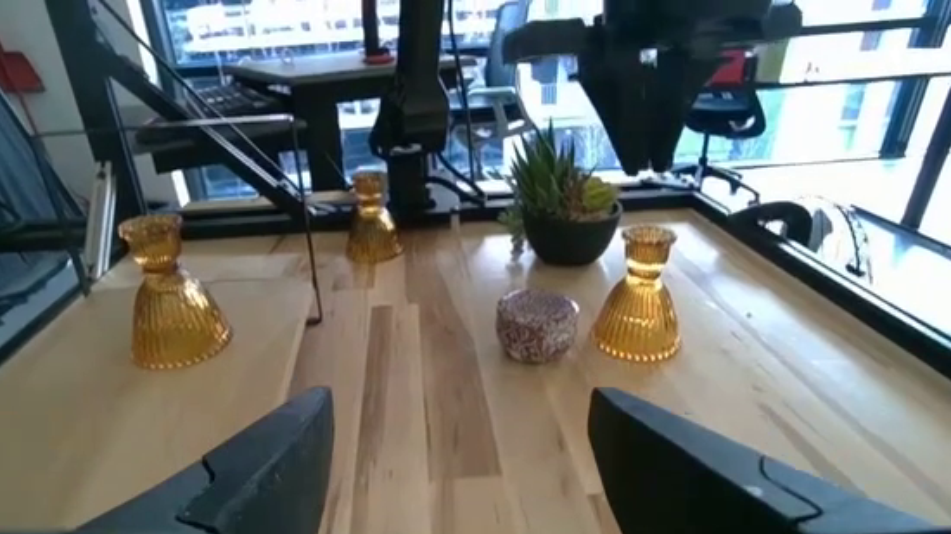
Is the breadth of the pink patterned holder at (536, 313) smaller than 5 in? Yes
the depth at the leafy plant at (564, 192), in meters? 0.55 m
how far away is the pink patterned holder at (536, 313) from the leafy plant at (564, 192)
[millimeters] 184 mm
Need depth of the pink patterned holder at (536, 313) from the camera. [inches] 17 in
